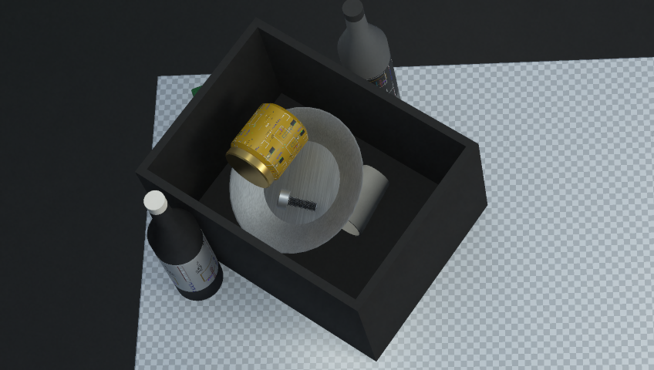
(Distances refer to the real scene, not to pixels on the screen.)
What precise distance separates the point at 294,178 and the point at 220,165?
170 millimetres

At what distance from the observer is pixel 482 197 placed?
2.65 metres

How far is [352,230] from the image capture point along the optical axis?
106.15 inches

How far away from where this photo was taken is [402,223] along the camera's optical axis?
8.845ft

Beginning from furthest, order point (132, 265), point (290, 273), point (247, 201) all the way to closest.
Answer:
point (132, 265) → point (247, 201) → point (290, 273)

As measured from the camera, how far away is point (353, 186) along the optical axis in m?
2.58

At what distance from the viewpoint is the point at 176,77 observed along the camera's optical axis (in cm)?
286.2

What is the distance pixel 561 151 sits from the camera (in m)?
2.71

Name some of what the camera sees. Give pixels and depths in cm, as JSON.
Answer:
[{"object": "bottle", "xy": [182, 249], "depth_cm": 252.2}, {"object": "plate", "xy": [307, 179], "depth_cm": 263.2}]

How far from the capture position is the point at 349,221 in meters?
2.64

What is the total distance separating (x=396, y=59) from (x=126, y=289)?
2.390 feet

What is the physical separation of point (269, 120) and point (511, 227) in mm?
411

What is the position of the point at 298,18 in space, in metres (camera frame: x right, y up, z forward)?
(-0.059, 0.350, 3.698)

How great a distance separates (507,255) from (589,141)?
22.7 centimetres

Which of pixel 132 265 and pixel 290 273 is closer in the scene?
pixel 290 273

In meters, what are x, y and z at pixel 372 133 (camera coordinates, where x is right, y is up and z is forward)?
(0.070, 0.079, 2.707)

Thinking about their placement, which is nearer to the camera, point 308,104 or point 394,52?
point 308,104

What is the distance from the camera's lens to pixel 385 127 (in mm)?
2644
